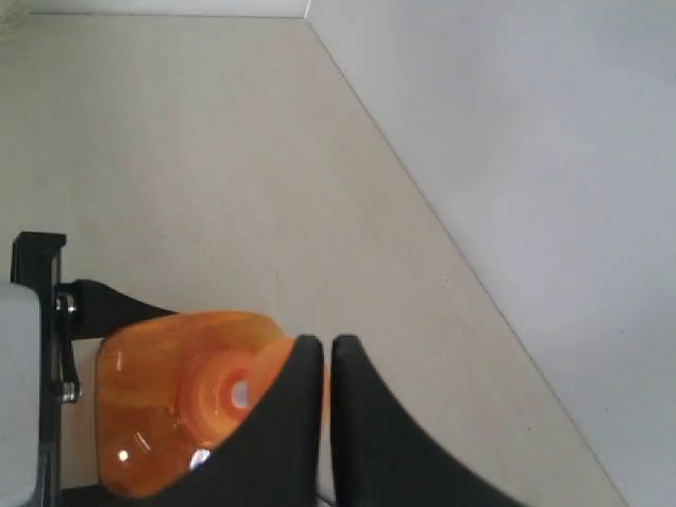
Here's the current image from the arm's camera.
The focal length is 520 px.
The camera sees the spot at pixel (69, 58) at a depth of sixty-four centimetres.
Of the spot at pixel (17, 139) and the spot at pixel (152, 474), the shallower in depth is the spot at pixel (152, 474).
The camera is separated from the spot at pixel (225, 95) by sixty-eight centimetres.
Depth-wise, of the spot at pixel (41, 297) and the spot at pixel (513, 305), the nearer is the spot at pixel (41, 297).
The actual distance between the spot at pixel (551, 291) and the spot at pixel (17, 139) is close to fifty-eight centimetres.
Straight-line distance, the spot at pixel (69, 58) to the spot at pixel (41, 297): forty-nine centimetres.
